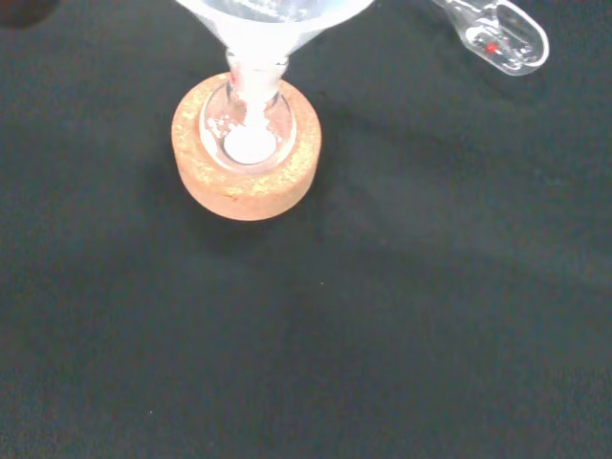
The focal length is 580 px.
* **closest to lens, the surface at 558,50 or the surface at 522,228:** The surface at 522,228
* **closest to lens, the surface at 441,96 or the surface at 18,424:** The surface at 18,424
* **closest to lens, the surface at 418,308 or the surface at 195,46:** The surface at 418,308
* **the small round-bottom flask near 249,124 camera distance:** 28.5 cm
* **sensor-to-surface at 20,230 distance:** 30.3 cm
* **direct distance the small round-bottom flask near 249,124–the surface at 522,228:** 16.7 cm
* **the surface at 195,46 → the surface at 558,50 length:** 23.6 cm
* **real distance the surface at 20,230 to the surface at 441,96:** 25.3 cm
